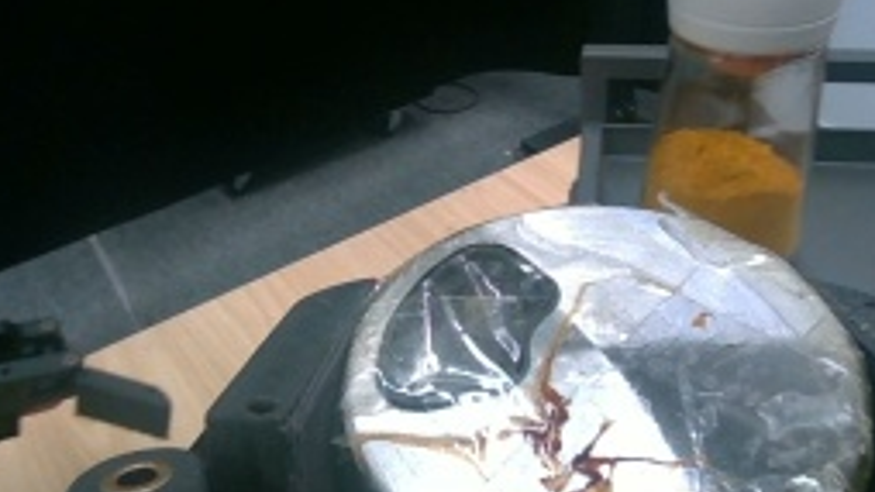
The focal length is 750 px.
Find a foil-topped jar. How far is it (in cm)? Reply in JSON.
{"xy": [608, 421], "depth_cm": 7.2}
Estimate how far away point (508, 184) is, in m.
0.569
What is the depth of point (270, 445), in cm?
6.7
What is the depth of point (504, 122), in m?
1.885
